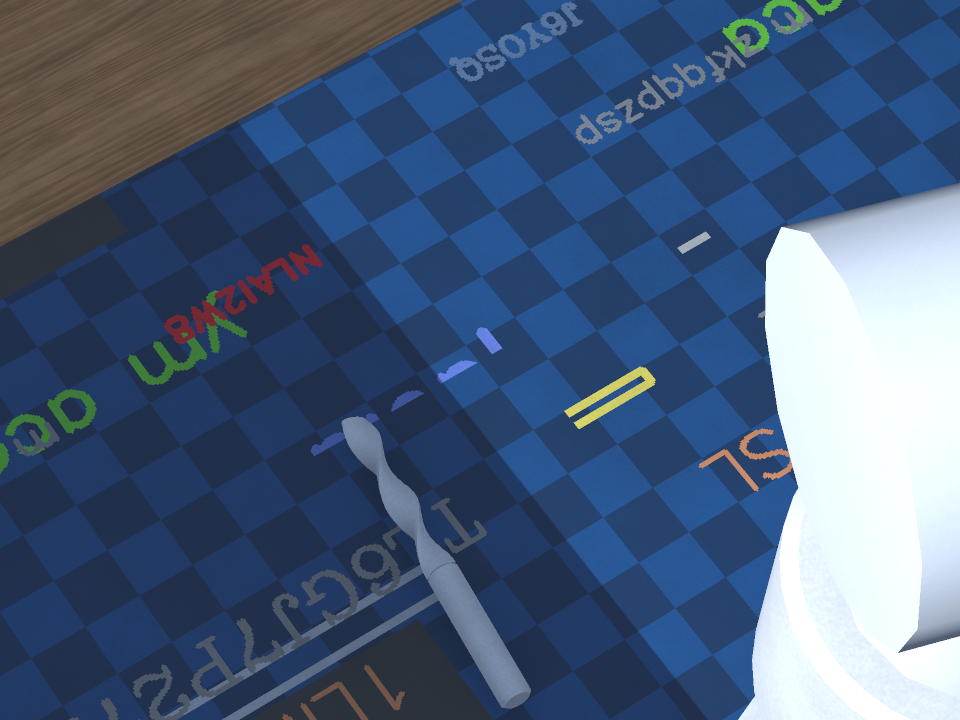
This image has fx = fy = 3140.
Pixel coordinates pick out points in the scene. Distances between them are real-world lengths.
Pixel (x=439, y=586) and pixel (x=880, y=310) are 45.3 centimeters apart.
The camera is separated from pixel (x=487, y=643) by 90.5 centimeters.
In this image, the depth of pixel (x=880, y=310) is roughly 47.5 centimeters.
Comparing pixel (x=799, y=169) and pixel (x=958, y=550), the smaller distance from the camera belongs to pixel (x=958, y=550).
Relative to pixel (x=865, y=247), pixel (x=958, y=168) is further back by 52.1 centimeters.
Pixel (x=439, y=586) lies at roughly 91.6 centimeters from the camera.
